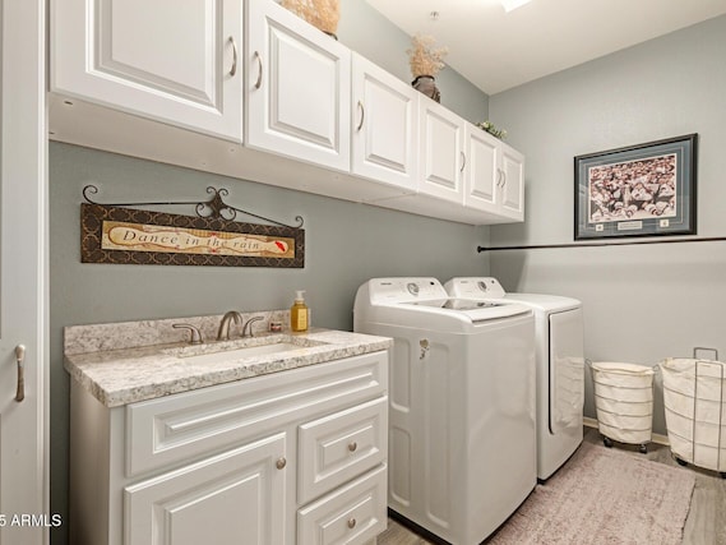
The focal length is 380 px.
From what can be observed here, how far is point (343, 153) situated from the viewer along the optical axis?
1.57 meters

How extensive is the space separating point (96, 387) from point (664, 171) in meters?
3.28

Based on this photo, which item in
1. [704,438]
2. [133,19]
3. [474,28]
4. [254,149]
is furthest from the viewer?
[474,28]

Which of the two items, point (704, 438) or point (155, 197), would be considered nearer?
point (155, 197)

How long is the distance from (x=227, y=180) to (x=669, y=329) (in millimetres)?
2912

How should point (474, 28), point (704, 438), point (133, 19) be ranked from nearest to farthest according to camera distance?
point (133, 19) → point (704, 438) → point (474, 28)

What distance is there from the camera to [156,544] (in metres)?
0.91

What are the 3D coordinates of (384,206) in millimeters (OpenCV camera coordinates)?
(136, -402, 2291)

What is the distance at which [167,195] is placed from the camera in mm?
1482

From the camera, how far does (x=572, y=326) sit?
2311mm

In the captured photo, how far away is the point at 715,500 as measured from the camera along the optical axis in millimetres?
1884

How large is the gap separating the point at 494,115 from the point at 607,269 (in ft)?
5.48

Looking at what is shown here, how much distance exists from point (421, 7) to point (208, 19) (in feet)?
5.27

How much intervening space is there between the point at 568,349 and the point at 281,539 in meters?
1.89

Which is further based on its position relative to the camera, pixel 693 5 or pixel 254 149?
pixel 693 5

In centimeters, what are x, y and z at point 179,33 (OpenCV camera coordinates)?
(-53, -69, 112)

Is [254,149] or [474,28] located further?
[474,28]

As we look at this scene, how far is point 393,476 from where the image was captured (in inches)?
72.7

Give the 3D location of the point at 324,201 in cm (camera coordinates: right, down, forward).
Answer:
(-20, -38, 201)

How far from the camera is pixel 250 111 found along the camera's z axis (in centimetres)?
127

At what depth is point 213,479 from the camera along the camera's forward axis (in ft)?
3.29

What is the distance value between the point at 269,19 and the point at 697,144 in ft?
8.94

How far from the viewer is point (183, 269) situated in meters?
1.52
